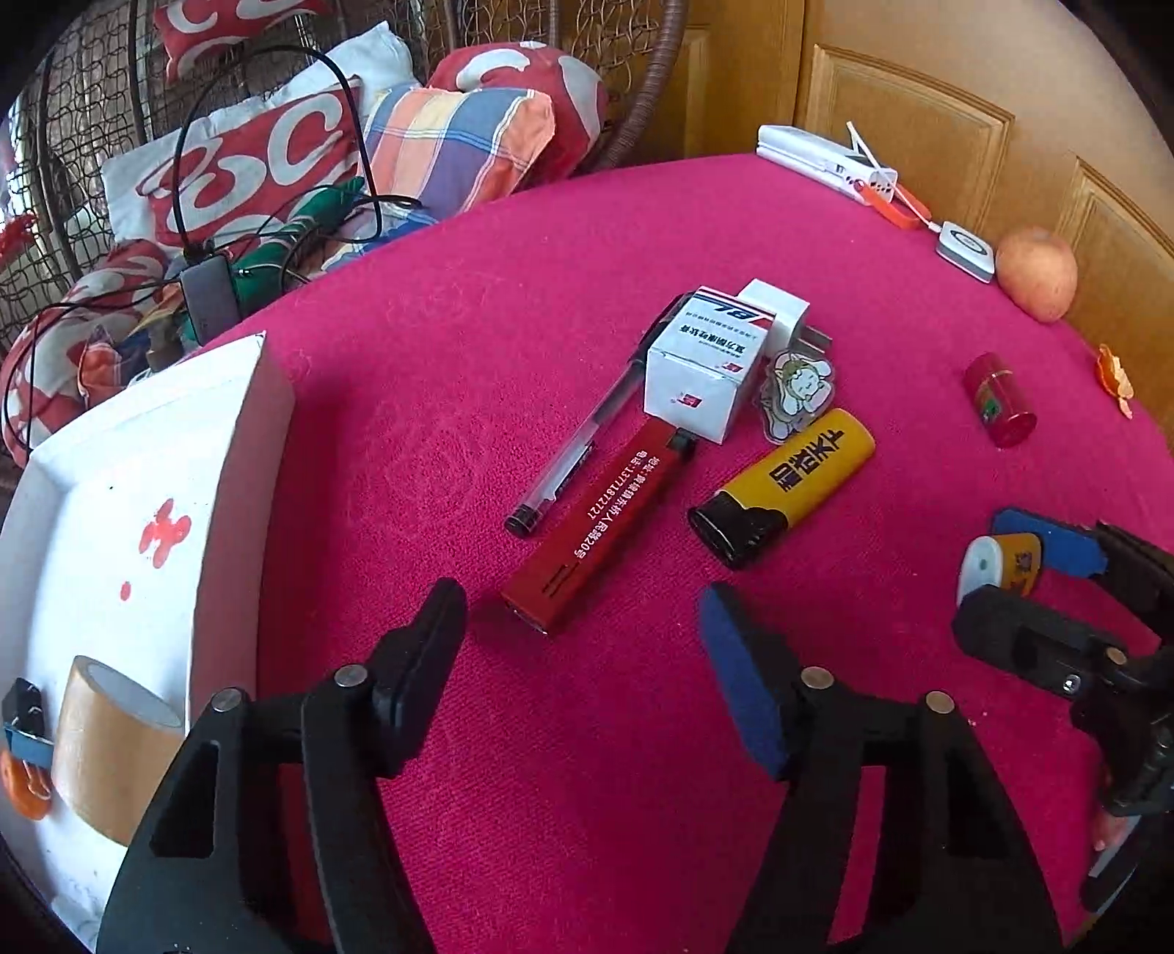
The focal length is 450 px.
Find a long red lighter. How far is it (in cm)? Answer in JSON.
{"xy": [602, 525], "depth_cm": 12.6}
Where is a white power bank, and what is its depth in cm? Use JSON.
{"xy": [826, 158], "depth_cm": 30.6}
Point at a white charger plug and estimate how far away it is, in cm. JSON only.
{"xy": [778, 309], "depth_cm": 16.2}
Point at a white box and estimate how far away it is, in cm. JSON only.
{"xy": [709, 364], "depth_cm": 13.5}
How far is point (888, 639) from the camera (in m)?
0.111
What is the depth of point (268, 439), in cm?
14.5
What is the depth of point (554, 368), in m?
0.180
